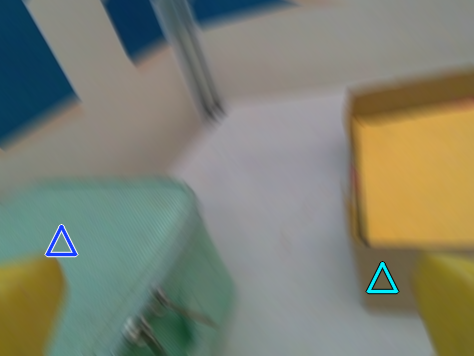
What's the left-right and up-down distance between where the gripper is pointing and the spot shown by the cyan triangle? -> Right by 8.3 cm; down by 8.2 cm.
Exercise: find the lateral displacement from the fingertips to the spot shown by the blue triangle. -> Left by 11.5 cm.
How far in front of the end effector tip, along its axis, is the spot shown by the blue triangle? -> 10.9 cm.
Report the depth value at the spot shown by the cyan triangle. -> 19.6 cm.
